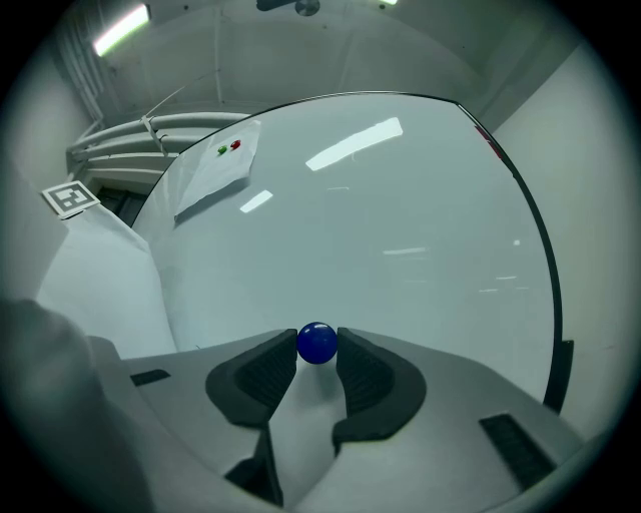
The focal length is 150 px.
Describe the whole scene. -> A wide-angle view shows a large, glossy white board with a dark edge, reflecting the ceiling lights. A white sheet with a small red and a small green object is at its upper left, and a black-and-white square marker is at the far left. Black gripper fingers hold a round blue object in the foreground, with pale walls and pipes behind.
Need the farther of pixel [246, 201] and the small blue round magnet located at [316, 343] from the camera. Reply in plain English. -> Pixel [246, 201].
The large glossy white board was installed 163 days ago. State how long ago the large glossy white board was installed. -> 163 days ago
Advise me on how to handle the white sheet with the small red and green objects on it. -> Gently, without creasing or tearing it.
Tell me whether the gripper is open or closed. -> The gripper is closed on a small, round blue object.
